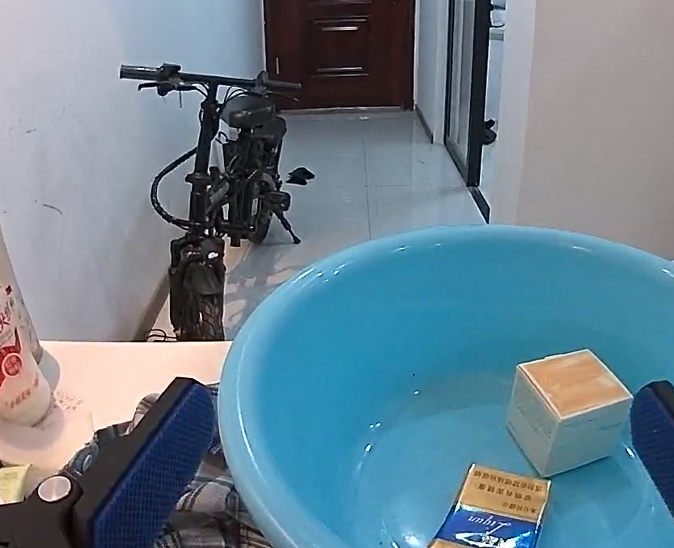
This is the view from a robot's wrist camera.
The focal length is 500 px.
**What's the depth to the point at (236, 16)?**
Around 2694 mm

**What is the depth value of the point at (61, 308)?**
Around 1117 mm

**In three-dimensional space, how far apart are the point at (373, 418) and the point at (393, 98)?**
Around 3776 mm

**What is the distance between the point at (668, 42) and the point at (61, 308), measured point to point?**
Around 1858 mm

